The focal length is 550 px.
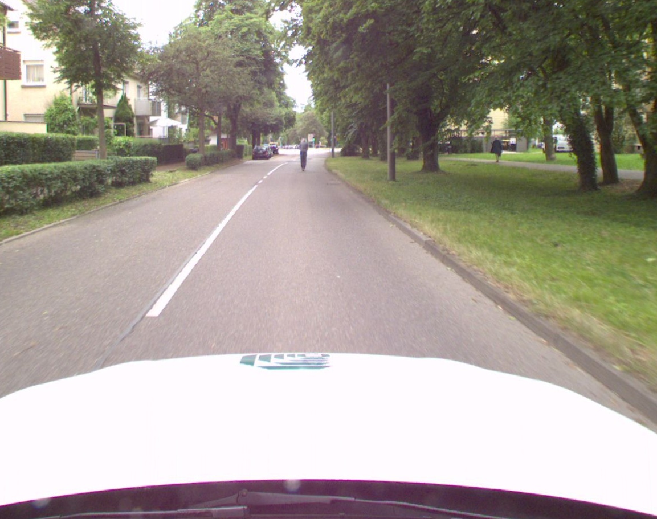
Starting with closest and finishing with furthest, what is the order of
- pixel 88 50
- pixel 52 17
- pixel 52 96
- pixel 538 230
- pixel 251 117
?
pixel 538 230 < pixel 52 17 < pixel 88 50 < pixel 52 96 < pixel 251 117

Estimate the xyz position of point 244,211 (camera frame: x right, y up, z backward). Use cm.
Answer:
(-196, 107, -1253)

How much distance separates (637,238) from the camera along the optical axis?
27.7 ft

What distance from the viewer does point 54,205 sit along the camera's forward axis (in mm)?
12093

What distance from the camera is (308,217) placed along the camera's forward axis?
11.4 meters

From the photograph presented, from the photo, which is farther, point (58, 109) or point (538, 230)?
point (58, 109)

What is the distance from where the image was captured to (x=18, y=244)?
8401 millimetres

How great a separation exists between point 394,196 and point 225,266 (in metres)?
7.88

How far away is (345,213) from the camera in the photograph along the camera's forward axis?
12.2 meters

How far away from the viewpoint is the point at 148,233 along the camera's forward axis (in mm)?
9404

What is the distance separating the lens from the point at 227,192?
57.2ft

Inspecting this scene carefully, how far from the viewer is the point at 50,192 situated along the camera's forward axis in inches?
447

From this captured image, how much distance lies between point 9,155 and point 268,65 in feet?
122

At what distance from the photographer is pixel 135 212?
12.4m

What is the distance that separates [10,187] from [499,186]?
14.1m

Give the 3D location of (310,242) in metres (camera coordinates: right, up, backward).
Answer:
(-0.31, 0.27, -8.65)

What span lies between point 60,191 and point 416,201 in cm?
833

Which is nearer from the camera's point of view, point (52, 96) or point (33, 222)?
point (33, 222)

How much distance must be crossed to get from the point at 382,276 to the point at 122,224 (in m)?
6.03

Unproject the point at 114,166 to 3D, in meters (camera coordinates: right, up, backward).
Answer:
(-6.37, 2.65, -15.67)

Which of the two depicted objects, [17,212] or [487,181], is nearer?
[17,212]

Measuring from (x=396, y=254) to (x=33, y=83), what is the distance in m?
27.4

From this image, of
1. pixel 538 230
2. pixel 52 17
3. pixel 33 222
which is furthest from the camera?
pixel 52 17
